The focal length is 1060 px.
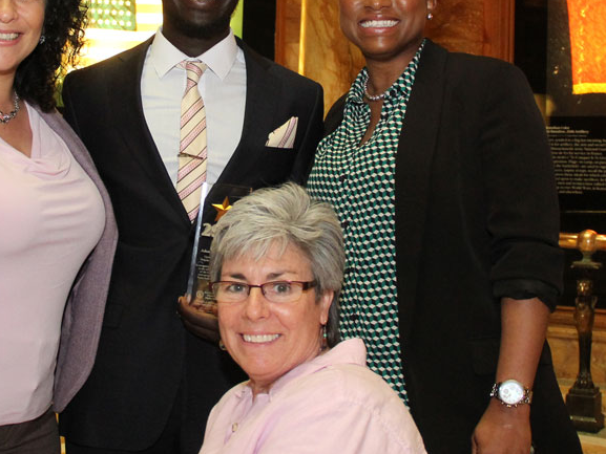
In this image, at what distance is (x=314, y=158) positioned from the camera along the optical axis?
2.54m

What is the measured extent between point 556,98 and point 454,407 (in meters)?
6.74

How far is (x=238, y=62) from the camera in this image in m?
2.70

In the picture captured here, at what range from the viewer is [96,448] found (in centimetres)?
248

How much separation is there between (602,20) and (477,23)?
1.04 meters

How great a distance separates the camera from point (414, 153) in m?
2.09

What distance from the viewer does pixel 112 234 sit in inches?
93.7

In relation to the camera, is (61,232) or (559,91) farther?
(559,91)

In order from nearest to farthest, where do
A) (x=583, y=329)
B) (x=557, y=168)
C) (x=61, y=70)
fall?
1. (x=61, y=70)
2. (x=583, y=329)
3. (x=557, y=168)

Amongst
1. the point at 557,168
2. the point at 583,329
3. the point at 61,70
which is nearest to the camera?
the point at 61,70

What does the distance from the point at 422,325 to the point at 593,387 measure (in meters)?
4.76

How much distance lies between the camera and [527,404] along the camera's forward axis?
6.58 feet

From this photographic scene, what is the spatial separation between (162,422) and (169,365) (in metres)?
0.13

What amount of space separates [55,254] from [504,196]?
90 centimetres

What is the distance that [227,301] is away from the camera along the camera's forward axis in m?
1.92

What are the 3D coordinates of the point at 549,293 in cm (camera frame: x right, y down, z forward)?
(46, 12, 201)

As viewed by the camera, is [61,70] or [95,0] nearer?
[61,70]

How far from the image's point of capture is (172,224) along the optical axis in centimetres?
245

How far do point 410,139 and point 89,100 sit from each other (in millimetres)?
902

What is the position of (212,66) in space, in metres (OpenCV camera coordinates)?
(-0.23, -0.40, 2.63)

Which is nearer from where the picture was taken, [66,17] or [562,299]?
[66,17]

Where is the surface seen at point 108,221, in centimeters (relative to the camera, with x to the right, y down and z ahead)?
(-44, -1, 236)

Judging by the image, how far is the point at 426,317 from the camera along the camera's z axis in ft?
6.80
